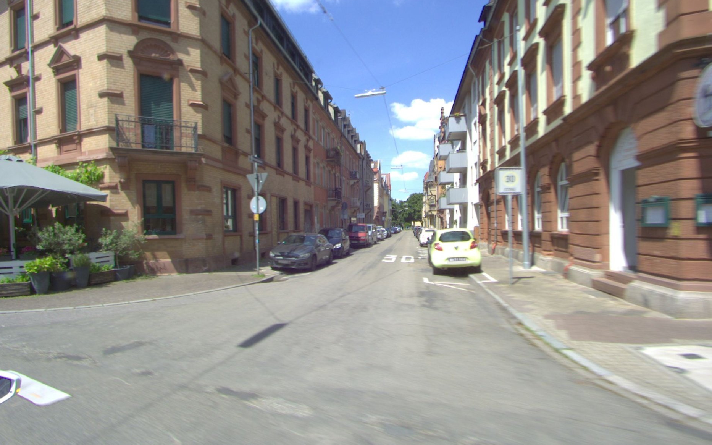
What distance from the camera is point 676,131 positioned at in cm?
618

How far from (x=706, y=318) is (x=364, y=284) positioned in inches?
271

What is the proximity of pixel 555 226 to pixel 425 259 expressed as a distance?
752 cm

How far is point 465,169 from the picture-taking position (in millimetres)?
30717

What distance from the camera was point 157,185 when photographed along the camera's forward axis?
13380 millimetres

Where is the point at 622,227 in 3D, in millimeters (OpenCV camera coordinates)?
(6003, 112, 8515)

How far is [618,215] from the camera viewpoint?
28.2ft

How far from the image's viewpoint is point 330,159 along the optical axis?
33.9 m

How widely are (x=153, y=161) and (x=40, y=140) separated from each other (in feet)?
16.2

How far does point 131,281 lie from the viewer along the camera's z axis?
11.3 metres

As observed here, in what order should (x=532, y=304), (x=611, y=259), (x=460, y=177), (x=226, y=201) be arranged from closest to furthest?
(x=532, y=304) < (x=611, y=259) < (x=226, y=201) < (x=460, y=177)

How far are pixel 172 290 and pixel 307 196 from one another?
58.0ft

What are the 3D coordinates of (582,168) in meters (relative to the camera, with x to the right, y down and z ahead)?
(5.72, -1.31, 9.57)

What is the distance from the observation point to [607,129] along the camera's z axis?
8.40 metres

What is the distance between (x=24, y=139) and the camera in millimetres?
14912

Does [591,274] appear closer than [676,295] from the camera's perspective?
No

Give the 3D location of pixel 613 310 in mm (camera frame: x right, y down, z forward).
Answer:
(4640, 1523, 6770)

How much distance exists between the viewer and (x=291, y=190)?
77.5 ft

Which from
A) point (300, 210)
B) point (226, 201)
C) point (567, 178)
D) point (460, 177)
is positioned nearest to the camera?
point (567, 178)

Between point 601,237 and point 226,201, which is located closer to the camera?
point 601,237

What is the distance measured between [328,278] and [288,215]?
11.5m

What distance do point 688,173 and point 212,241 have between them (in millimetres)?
13254

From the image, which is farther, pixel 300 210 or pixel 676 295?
pixel 300 210
